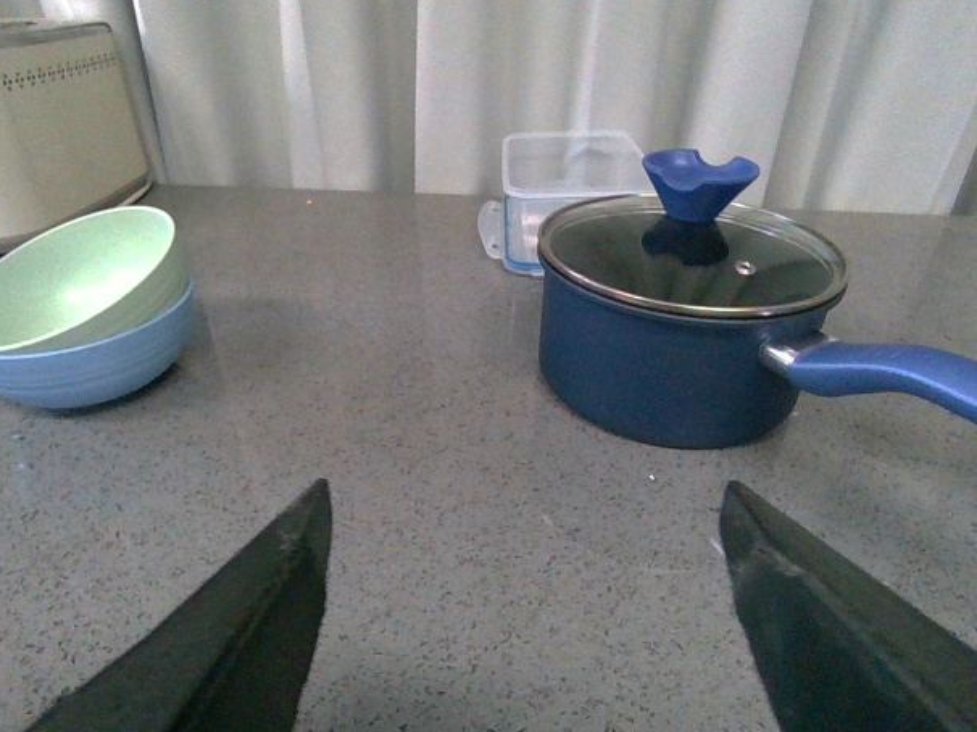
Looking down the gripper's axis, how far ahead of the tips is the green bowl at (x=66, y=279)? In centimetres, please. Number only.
31.3
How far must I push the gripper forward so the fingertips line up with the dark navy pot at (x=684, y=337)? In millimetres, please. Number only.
193
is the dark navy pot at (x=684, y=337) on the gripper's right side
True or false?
true
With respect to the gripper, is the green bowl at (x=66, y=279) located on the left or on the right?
left
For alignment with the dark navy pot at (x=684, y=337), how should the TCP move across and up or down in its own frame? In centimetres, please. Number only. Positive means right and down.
9.8, 7.7
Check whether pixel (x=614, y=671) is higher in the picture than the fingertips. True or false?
false
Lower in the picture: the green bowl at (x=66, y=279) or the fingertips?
the fingertips
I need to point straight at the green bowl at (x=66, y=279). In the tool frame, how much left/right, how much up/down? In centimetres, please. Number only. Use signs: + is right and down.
-27.1, 10.0
